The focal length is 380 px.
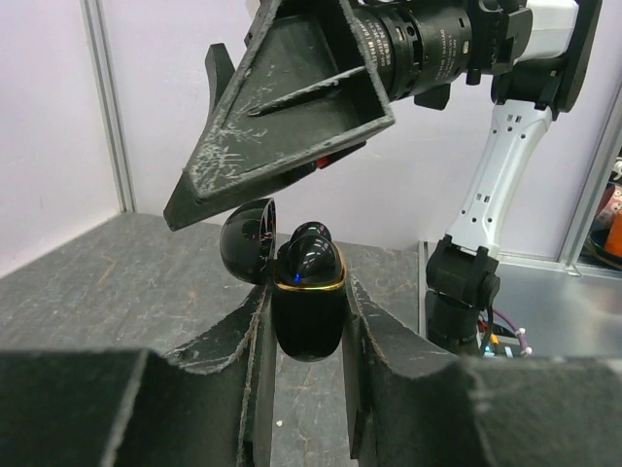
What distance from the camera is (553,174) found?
721mm

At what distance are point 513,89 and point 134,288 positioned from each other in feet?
2.085

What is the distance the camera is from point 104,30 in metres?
0.800

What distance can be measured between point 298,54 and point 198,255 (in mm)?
652

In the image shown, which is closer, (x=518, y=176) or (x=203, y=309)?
(x=518, y=176)

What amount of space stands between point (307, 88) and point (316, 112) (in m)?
0.011

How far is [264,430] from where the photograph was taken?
0.095 m

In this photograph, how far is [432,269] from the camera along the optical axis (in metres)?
0.503

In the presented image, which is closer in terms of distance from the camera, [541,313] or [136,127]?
[541,313]

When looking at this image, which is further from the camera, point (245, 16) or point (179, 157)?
point (179, 157)

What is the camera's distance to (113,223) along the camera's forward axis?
0.867 metres

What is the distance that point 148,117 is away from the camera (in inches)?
34.01

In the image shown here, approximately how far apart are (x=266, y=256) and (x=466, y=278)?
16.46 inches

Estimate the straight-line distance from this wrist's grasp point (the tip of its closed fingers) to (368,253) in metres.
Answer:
0.648

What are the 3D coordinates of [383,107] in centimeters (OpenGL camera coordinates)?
(2.5, 4.9, -14.5)

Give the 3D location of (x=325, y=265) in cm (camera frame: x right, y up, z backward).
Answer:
(0.3, -0.9, -11.4)

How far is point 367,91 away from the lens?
0.484 feet

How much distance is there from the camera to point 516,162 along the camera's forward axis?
456 millimetres

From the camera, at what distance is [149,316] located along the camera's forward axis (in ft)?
1.887

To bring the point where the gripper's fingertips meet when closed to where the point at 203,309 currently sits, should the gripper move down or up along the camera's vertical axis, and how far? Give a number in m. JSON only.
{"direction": "down", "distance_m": 0.098}

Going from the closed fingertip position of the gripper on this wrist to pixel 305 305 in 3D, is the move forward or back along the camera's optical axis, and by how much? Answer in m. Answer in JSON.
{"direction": "back", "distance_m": 0.039}

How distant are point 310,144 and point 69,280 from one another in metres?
0.669

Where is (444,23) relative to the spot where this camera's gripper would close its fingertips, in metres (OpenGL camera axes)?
(0.078, 0.144, -0.075)

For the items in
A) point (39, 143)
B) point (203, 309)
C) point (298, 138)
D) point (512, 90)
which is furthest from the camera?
point (39, 143)

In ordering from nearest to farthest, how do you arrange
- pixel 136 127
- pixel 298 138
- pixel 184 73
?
pixel 298 138
pixel 184 73
pixel 136 127

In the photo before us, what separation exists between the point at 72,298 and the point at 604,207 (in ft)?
3.315

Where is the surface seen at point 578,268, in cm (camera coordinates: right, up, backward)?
(52.4, -6.5, -75.4)
